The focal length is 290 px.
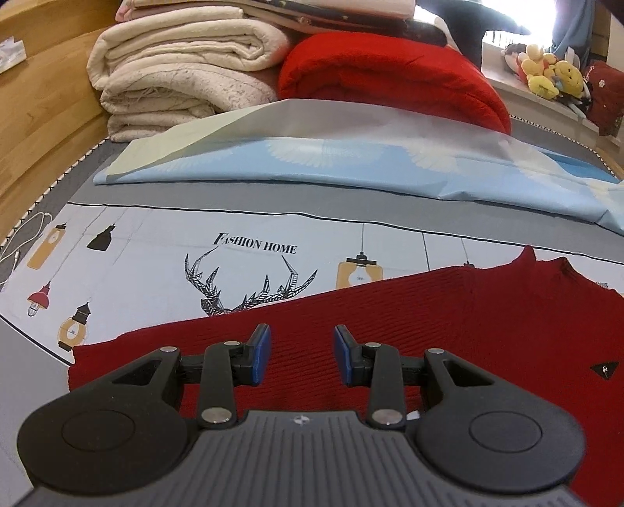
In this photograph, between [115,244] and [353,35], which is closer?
[115,244]

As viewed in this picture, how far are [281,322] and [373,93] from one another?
504 mm

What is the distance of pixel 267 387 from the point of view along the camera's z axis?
278 mm

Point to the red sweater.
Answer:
[448,324]

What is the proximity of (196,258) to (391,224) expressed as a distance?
30.7cm

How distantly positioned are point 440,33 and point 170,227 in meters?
0.76

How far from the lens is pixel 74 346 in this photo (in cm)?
29.0

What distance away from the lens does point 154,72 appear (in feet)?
1.79

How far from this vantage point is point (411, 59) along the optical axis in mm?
460

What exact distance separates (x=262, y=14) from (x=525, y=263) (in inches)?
30.13

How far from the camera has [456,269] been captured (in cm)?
36.7

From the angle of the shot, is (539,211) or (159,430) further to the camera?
(539,211)

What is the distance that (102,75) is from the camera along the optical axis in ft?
1.99

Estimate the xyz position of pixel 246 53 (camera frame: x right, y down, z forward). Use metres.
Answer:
(-0.139, -0.495, 0.553)

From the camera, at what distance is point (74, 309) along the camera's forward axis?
1.128 ft

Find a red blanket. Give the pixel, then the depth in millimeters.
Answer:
[389, 74], 491 millimeters

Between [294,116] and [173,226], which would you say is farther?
[294,116]

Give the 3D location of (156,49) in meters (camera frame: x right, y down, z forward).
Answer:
(-0.390, -0.557, 0.540)

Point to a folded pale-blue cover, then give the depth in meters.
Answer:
(351, 163), 0.541 meters

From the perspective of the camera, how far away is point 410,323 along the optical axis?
32.3 cm

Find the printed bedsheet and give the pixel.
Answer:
(175,241)
